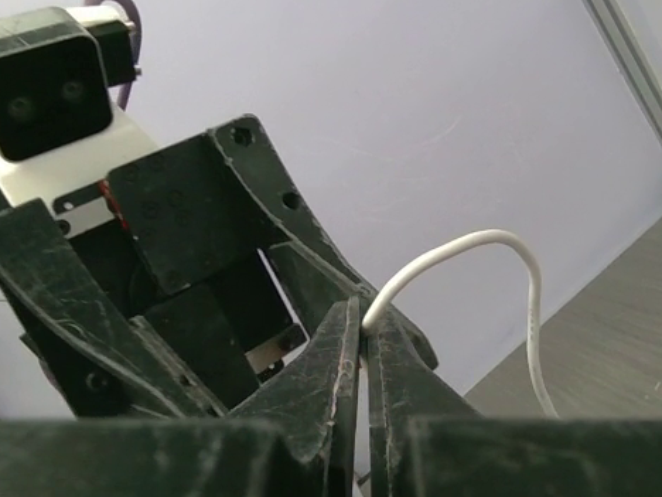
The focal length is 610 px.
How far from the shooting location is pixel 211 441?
34 millimetres

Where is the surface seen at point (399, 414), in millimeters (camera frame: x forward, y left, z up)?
(81, -9, -22)

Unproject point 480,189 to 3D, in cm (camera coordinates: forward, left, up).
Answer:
(89.9, -22.4, 8.8)

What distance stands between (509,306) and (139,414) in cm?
80.5

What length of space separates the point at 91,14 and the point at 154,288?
0.326 ft

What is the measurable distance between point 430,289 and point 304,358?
2.661 ft

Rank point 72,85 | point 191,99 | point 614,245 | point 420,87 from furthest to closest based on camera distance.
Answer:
1. point 614,245
2. point 420,87
3. point 191,99
4. point 72,85

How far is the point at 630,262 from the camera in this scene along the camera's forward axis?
84.2 centimetres

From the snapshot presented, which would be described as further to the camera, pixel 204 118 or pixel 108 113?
pixel 204 118

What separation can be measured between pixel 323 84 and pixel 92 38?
639mm

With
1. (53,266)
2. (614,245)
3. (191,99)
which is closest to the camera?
(53,266)

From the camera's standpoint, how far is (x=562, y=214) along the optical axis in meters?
0.93

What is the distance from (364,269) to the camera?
2.883 feet

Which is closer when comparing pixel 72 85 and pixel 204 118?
pixel 72 85

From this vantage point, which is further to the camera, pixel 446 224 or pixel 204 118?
pixel 446 224

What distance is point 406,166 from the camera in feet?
2.85

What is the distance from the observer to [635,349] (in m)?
0.69

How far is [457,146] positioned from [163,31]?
424mm

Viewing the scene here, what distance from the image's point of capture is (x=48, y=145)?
0.741ft

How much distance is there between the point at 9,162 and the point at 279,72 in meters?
0.63

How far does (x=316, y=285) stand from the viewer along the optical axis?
0.21m

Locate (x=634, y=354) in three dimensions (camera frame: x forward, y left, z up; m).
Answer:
(0.689, -0.356, -0.124)

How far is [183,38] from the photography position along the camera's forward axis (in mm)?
785
